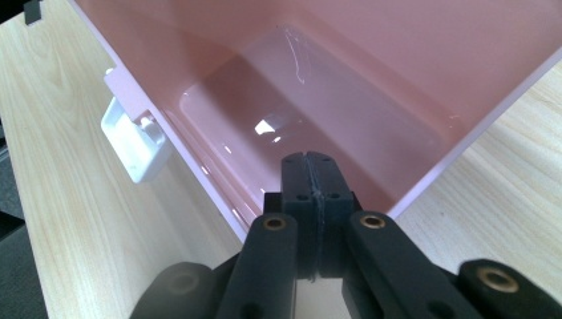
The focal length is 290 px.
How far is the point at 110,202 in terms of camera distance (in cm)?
24.8

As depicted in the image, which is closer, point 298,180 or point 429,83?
point 298,180

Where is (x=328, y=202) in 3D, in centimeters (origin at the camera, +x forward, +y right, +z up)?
(8.0, 1.3, -1.2)

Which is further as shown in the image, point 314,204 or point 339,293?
point 339,293

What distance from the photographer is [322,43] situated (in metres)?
0.277

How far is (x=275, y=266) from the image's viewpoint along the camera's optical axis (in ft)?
0.189

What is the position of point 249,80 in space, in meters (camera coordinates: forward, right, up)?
(0.273, -0.030, 0.075)

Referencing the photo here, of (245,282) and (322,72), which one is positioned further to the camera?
(322,72)

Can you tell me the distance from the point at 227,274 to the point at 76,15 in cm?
44.1

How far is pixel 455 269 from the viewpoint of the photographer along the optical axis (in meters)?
0.190

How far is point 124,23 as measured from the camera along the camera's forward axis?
0.669 ft

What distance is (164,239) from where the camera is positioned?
0.748 ft

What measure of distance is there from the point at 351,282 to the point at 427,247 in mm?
153

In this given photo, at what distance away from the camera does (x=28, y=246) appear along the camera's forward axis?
31.8 centimetres

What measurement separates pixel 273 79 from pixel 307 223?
210mm

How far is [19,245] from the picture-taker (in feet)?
1.054

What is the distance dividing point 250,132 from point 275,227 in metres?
0.187
